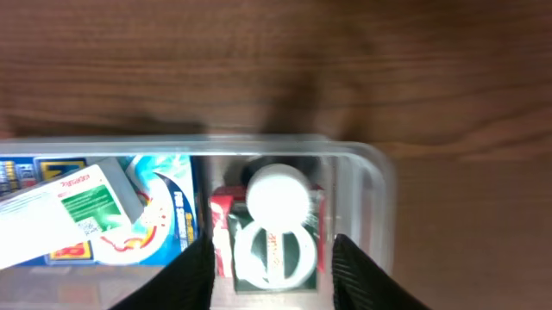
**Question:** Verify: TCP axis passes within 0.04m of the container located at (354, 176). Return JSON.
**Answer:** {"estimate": false}

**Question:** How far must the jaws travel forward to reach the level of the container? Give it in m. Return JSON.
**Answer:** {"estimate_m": 0.147}

